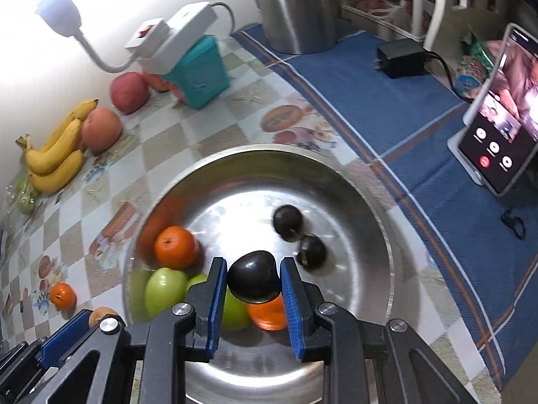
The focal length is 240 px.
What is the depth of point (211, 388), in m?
0.152
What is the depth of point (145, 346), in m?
0.064
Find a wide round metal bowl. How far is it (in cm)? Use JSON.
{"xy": [377, 247], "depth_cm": 16.0}
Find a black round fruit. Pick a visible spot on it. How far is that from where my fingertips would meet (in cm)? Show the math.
Where the fingertips would meet: pixel (252, 268), depth ≈ 12.9 cm
Black round fruit: pixel (253, 281), depth ≈ 11.4 cm
Ahead = object depth - fingertip depth = 11.4 - 12.9 = -1.5 cm
Right of the fingertips ≈ 0.0 cm
Down from the fingertips ≈ 0.2 cm
Distance = sqrt(ahead^2 + right^2 + down^2) = sqrt((-1.5)^2 + 0.0^2 + 0.2^2) = 1.5 cm
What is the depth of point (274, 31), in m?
0.309
